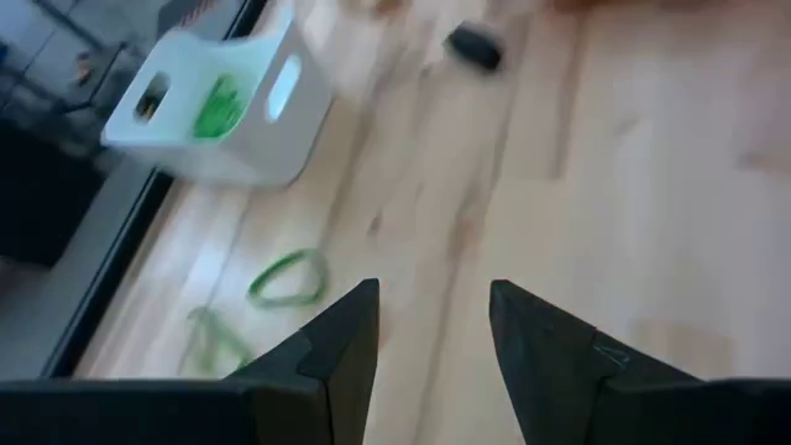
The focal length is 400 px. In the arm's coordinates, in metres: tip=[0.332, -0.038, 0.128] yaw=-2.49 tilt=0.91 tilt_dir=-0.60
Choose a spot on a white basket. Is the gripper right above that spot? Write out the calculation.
White basket: at (256, 156)
Where the gripper would land: (512, 370)
Error right in the picture ≈ -0.172 m
Error up in the picture ≈ 0.167 m
Picture right, in the arm's axes = (cos(yaw), sin(yaw)) = (cos(-2.49), sin(-2.49)) = (-0.795, -0.606)
Picture up, in the arm's axes = (-sin(yaw), cos(yaw)) = (0.606, -0.795)
Move = error right × picture right + error up × picture up = -0.172 × (-0.795, -0.606) + 0.167 × (0.606, -0.795) = (0.238, -0.029) m
Target = tip + move = (0.332, -0.038) + (0.238, -0.029) = (0.570, -0.067) m
Length of the move = √(0.238² + (-0.029)²) = 0.240 m
Lined up (within 0.02 m)? 0.240 ≥ 0.02, so no
